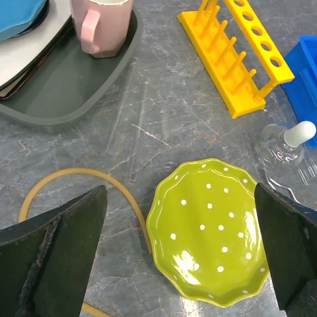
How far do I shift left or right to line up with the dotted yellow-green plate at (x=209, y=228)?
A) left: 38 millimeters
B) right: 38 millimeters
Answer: B)
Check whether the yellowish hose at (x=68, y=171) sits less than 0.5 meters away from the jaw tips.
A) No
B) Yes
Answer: B)
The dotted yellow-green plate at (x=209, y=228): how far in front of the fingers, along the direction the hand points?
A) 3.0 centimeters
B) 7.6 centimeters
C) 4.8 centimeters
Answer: B)
